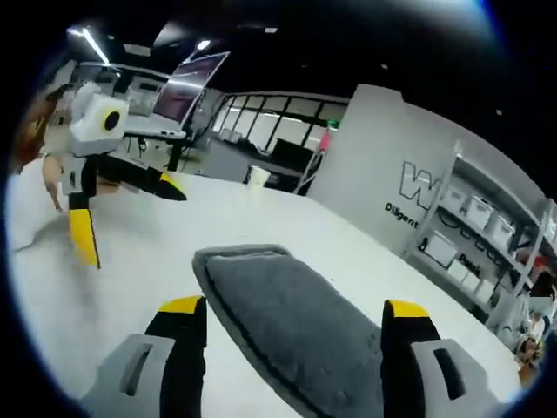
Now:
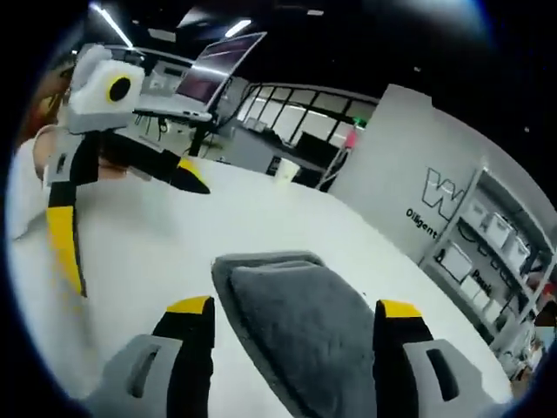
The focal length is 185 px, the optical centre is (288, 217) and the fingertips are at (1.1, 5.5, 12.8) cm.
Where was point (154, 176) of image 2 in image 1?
[141, 189]
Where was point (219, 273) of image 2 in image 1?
[199, 264]
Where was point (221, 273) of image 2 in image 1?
[201, 264]
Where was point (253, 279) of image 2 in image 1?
[226, 266]
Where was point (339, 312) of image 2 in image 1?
[310, 298]
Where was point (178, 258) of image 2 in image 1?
[165, 254]
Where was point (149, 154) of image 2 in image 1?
[137, 171]
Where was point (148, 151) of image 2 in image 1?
[136, 169]
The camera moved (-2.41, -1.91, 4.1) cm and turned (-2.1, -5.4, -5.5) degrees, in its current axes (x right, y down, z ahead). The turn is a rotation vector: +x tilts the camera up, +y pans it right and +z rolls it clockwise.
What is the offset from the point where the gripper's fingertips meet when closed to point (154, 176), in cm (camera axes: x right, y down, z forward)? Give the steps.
In image 1: (141, 189)
Lens distortion: too large to triangulate
Depth ≈ 14.8 cm
Right of the camera ≈ -13.7 cm
Down from the camera ≈ -4.2 cm
From the fingertips = (right, down, depth) - fingertips = (-13.7, -4.2, 14.8) - (1.1, 5.5, 12.8) = (-14.8, -9.7, 2.0) cm
Between the fingers? no
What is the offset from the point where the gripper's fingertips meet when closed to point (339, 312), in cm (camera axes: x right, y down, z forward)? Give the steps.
In image 1: (310, 298)
Lens distortion: too large to triangulate
Depth ≈ 18.5 cm
Right of the camera ≈ 5.8 cm
Down from the camera ≈ 10.8 cm
From the fingertips = (right, down, depth) - fingertips = (5.8, 10.8, 18.5) - (1.1, 5.5, 12.8) = (4.7, 5.3, 5.7) cm
Between the fingers? no
